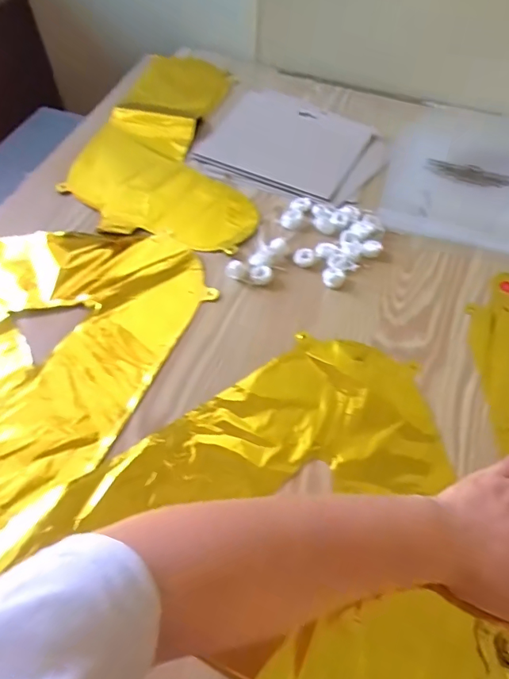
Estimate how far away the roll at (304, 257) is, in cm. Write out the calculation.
Edges: (292, 258), (316, 258)
Real span ≈ 2.6 cm
Span in the image = 316 - 292 = 24 px
Focal length ≈ 480 px
Distance from the camera = focal length × real span / span in the image = 480 × 2.6 / 24 = 52.0 cm
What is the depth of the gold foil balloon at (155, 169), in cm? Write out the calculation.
Edges: (58, 191), (239, 192)
Real span ≈ 24.4 cm
Span in the image = √((239 - 58)² + (192 - 191)²) = 181 px
Distance from the camera = focal length × real span / span in the image = 480 × 24.4 / 181 = 64.7 cm
